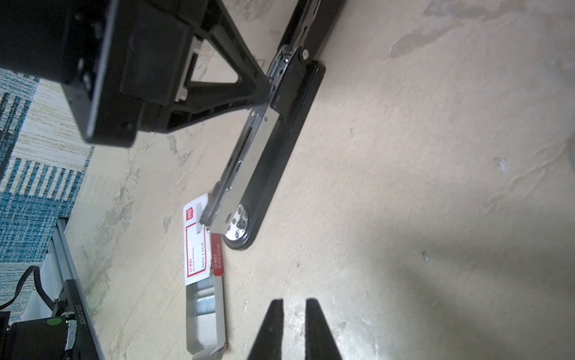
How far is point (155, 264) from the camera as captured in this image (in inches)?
10.61

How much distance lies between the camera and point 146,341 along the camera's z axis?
249mm

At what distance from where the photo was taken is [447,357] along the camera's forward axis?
106 mm

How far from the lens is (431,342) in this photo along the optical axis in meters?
0.11

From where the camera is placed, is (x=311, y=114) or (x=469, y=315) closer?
(x=469, y=315)

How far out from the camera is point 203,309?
200 millimetres

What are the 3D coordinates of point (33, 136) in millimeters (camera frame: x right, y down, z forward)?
(-514, -83, 497)

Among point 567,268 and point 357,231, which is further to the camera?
point 357,231

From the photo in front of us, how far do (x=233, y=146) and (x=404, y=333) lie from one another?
0.19 meters

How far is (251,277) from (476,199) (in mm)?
150

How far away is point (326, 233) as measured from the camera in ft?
0.51

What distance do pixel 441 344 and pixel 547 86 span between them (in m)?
0.12

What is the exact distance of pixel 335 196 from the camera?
15.5cm

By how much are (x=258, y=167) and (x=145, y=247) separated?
19.6 centimetres

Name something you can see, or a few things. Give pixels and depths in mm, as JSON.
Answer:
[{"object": "staples", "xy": [208, 305], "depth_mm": 196}]

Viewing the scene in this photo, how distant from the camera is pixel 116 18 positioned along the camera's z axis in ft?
0.23

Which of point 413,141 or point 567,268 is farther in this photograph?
point 413,141

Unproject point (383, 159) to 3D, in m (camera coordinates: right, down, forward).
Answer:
(0.058, -0.011, 0.141)
